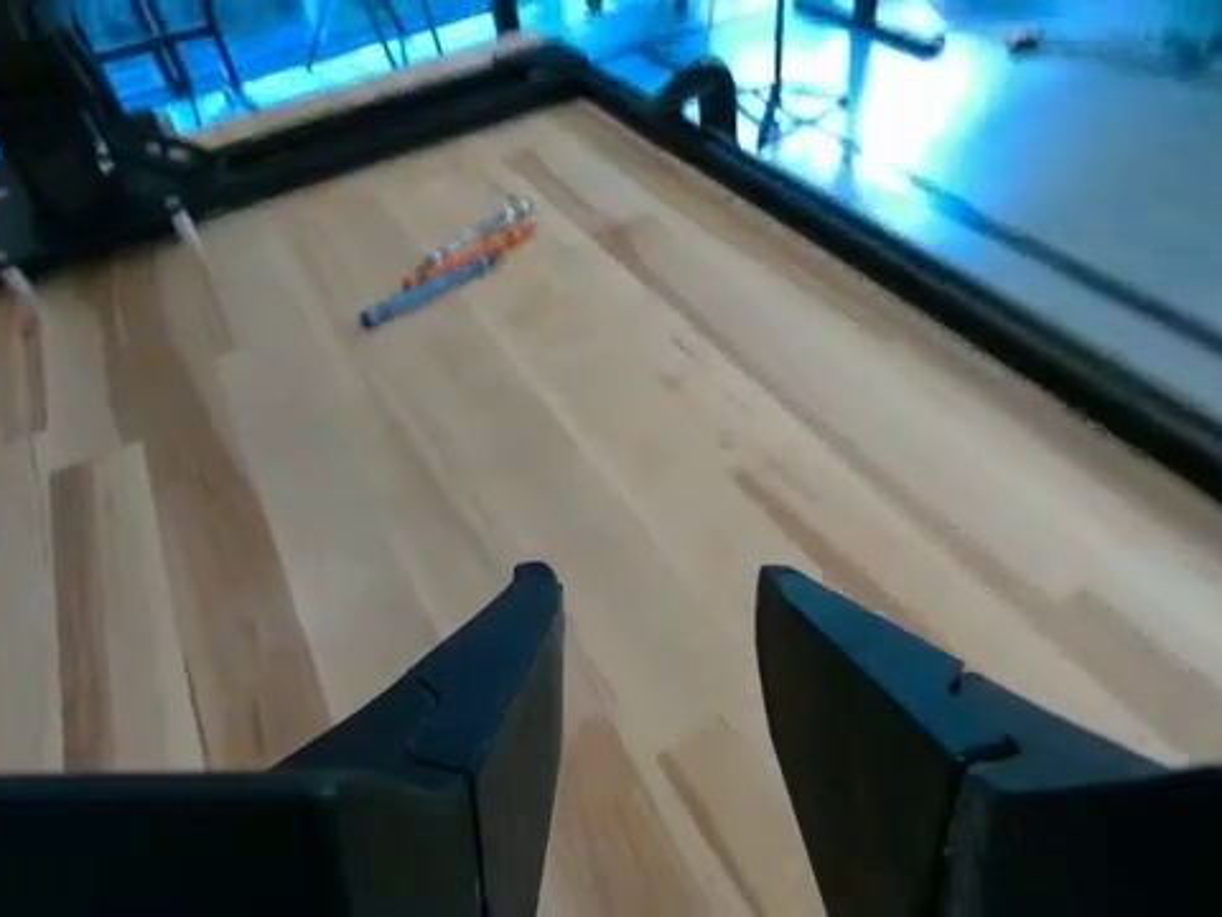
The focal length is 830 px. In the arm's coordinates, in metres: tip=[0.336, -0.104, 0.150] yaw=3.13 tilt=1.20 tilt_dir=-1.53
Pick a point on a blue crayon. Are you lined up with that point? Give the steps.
Blue crayon: pixel (411, 301)
Where the gripper would land if lowered vertically: below the image
Gap right in the image: about -0.133 m
Gap up in the image: about 0.333 m
Image right, in the arm's axes = (cos(yaw), sin(yaw)) = (cos(3.13), sin(3.13)) = (-1.000, 0.012)
Image up, in the arm's axes = (-sin(yaw), cos(yaw)) = (-0.012, -1.000)
Move = gap right * image right + gap up * image up = -0.133 * (-1.000, 0.012) + 0.333 * (-0.012, -1.000) = (0.129, -0.335) m
Goal = tip + move = (0.336, -0.104) + (0.129, -0.335) = (0.465, -0.439) m
Distance to move = sqrt(0.129^2 + (-0.335)^2) = 0.359 m
Lined up (within 0.02 m)? 0.359 >= 0.02, so no
